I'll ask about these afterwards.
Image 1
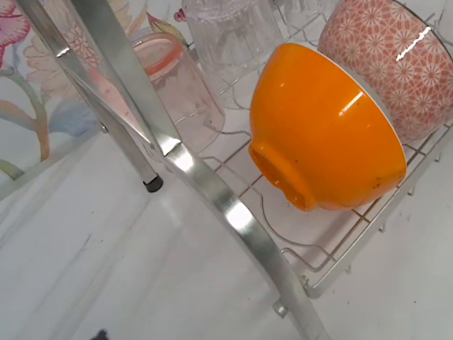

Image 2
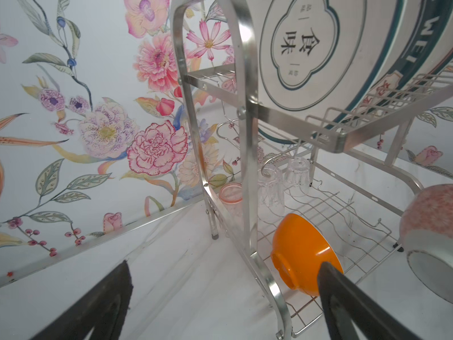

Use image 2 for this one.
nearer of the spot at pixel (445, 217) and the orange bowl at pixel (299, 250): the spot at pixel (445, 217)
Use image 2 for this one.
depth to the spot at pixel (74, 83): 14.0 inches
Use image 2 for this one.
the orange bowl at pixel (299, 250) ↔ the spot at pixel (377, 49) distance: 8.8 inches
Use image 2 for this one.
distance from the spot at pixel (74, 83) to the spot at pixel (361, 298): 19.0 inches
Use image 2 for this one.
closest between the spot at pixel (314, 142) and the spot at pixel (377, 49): the spot at pixel (314, 142)
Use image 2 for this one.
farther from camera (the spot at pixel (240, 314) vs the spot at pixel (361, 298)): the spot at pixel (240, 314)
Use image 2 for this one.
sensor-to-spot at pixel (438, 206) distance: 7.0 inches
